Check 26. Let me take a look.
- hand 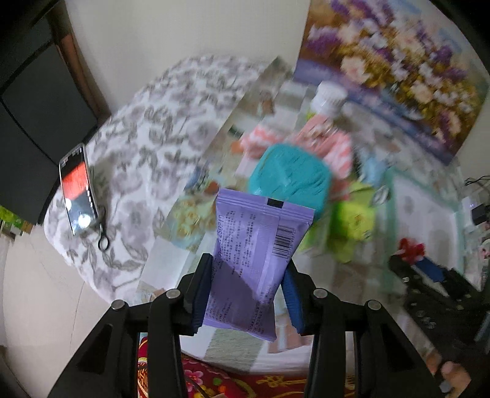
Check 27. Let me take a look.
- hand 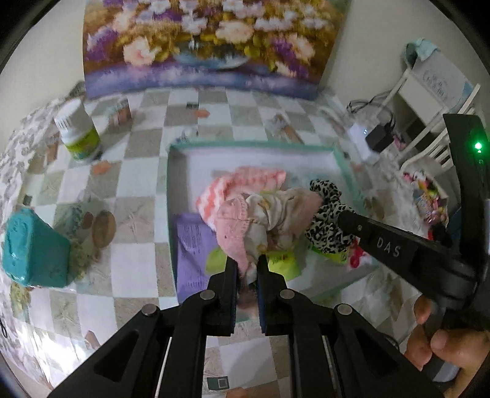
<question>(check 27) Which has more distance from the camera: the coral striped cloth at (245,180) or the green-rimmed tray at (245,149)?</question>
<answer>In terms of distance to the camera, between the green-rimmed tray at (245,149) and the coral striped cloth at (245,180) the larger belongs to the green-rimmed tray.</answer>
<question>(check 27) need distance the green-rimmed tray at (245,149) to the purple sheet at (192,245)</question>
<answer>distance from the green-rimmed tray at (245,149) to the purple sheet at (192,245) is roughly 6.5 inches</answer>
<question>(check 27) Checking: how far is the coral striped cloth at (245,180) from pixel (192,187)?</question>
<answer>Between the coral striped cloth at (245,180) and pixel (192,187), the distance is 3.1 inches.</answer>
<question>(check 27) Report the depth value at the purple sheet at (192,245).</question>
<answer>Measured from the camera, the purple sheet at (192,245) is 7.7 inches away.</answer>
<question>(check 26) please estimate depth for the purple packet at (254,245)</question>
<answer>The distance from the camera to the purple packet at (254,245) comes out to 4.1 inches.</answer>
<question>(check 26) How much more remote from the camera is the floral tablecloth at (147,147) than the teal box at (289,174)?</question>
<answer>The floral tablecloth at (147,147) is more remote from the camera than the teal box at (289,174) by 4.9 inches.</answer>
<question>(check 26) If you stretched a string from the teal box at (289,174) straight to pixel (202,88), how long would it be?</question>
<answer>The vector from the teal box at (289,174) to pixel (202,88) has a length of 14.1 inches.</answer>
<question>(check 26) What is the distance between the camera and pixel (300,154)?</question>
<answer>The distance from the camera to pixel (300,154) comes out to 7.7 inches.</answer>
